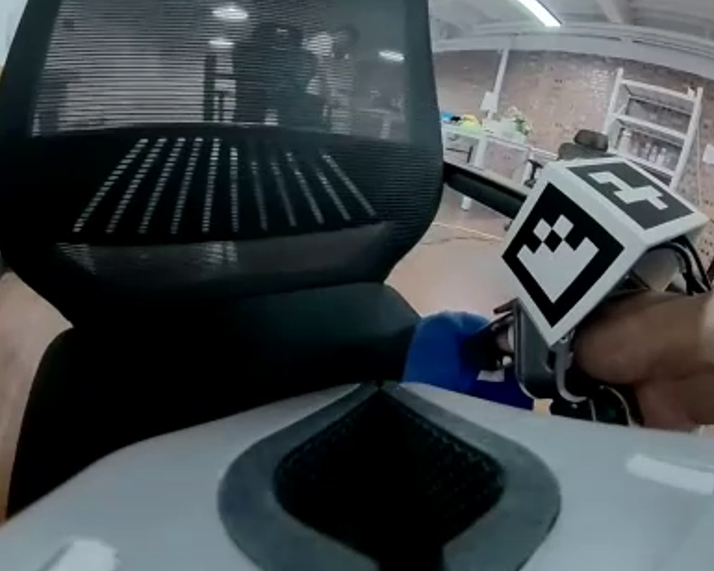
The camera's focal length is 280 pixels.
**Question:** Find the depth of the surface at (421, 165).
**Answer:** 315 mm

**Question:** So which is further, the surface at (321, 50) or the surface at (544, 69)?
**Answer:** the surface at (544, 69)

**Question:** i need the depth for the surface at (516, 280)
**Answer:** 140 mm

